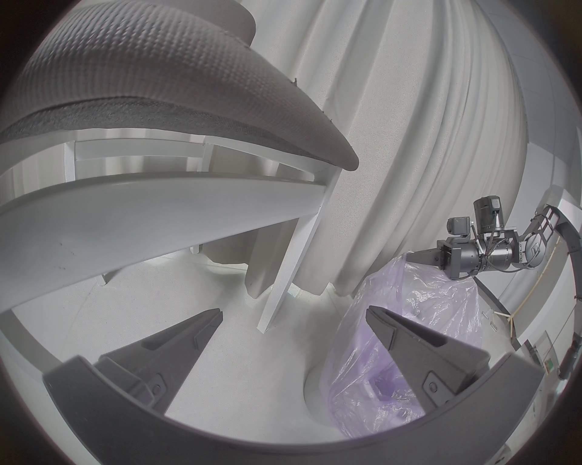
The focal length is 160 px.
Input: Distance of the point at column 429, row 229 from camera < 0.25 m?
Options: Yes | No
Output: No
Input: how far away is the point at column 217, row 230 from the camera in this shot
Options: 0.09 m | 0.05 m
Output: 0.09 m
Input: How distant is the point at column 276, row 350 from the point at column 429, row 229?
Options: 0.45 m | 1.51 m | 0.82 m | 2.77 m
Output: 0.82 m
